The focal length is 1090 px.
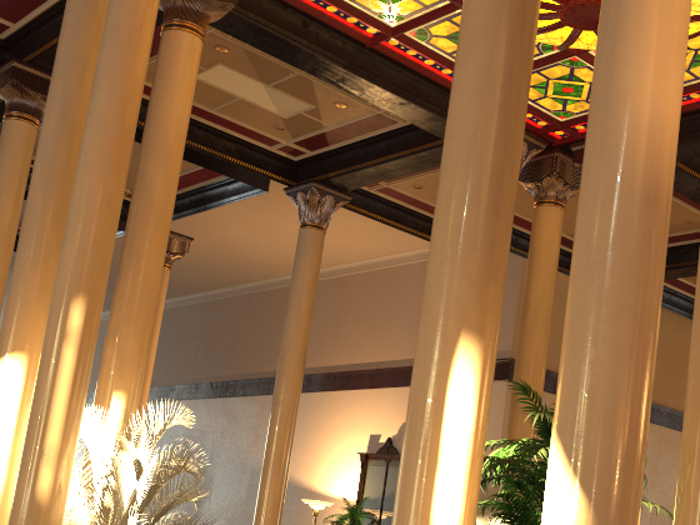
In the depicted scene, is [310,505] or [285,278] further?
[285,278]

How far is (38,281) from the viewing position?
8411mm

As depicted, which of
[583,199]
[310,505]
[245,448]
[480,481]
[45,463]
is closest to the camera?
[583,199]

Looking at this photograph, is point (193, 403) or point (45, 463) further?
point (193, 403)

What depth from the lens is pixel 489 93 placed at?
4.77m

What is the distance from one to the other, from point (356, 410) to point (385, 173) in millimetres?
5893

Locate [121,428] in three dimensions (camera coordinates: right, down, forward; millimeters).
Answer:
(-1771, 1312, 8654)

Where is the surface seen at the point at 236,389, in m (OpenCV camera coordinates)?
(-2.17, 2.50, 21.48)

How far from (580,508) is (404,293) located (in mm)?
14576

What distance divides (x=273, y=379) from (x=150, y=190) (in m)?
11.8

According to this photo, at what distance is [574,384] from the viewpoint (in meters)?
3.84

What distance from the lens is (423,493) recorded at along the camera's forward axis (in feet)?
14.2

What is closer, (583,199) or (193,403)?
(583,199)

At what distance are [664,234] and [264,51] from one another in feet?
24.7

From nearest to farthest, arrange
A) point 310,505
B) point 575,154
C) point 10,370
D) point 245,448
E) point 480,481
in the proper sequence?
1. point 480,481
2. point 10,370
3. point 575,154
4. point 310,505
5. point 245,448

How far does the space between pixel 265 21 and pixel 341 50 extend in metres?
0.88

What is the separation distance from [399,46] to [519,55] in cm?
634

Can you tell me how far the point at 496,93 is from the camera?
4.76 meters

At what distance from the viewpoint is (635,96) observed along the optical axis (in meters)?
4.07

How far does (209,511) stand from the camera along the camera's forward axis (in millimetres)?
21080

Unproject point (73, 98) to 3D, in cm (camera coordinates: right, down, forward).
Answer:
(-213, -124, 879)

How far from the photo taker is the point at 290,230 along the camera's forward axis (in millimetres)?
18171

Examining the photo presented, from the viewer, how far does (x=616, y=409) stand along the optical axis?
3753mm
